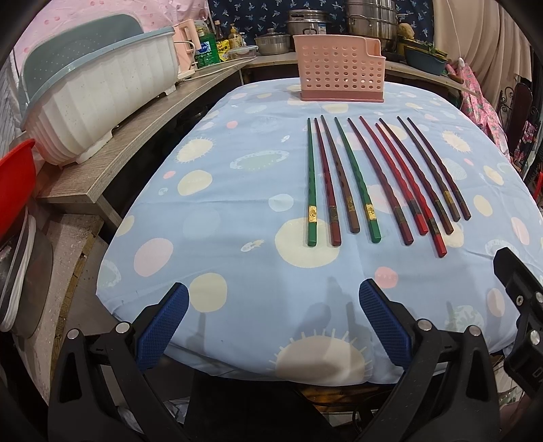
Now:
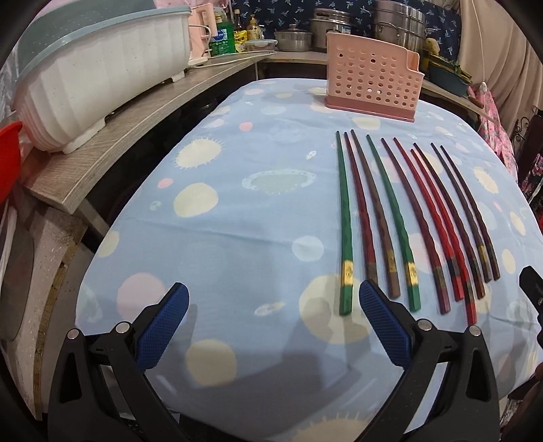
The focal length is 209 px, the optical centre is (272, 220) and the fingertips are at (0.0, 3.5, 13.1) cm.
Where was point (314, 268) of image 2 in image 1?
[286, 215]
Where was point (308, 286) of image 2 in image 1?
[282, 227]
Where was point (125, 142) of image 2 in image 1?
[133, 145]
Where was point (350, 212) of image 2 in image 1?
[315, 174]
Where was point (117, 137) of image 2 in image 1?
[126, 143]
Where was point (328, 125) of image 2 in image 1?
[300, 114]
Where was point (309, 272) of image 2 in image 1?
[282, 218]
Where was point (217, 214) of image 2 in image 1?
[211, 189]
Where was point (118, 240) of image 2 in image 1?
[133, 221]
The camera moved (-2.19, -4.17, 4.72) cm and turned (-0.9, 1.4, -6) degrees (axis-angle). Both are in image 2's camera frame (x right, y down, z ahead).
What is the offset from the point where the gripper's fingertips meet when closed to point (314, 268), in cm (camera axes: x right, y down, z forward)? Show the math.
Match in image 1: (286, 215)
Lens distortion: small
Without the rotation = (286, 215) rotated by (0.9, -1.4, 6) degrees = (282, 213)
Parallax in y = 213 - 268 = -55 px
Pixels from centre = 213 - 220 = -7 px
Depth = (focal length * move down - pixels from centre * move ahead) / parallax = (209 * (-4.17) - (-7) * 4.72) / (-55) = (-871.53 - (-33.04)) / (-55) = -838.49 / (-55) = 15.2 cm
Right of the camera ≈ 3.2 cm
Down from the camera ≈ 3.6 cm
From the fingertips = (right, down, depth) - fingertips = (3.2, 3.6, 15.2) - (0.0, 3.5, 13.1) = (3.2, 0.1, 2.1) cm
If I closed now, would that point be between the fingertips? no
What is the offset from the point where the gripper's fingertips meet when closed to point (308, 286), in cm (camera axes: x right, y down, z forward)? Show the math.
Match in image 1: (282, 227)
Lens distortion: small
Without the rotation = (282, 227) rotated by (0.9, -1.4, 6) degrees = (276, 224)
Parallax in y = 224 - 286 = -62 px
Pixels from centre = 224 - 220 = 4 px
Depth = (focal length * move down - pixels from centre * move ahead) / parallax = (209 * (-4.17) - 4 * 4.72) / (-62) = (-871.53 - 18.88) / (-62) = -890.41 / (-62) = 14.4 cm
Right of the camera ≈ 2.6 cm
Down from the camera ≈ 4.8 cm
From the fingertips = (right, down, depth) - fingertips = (2.6, 4.8, 14.4) - (0.0, 3.5, 13.1) = (2.6, 1.3, 1.3) cm
If I closed now, would that point be between the fingertips? maybe
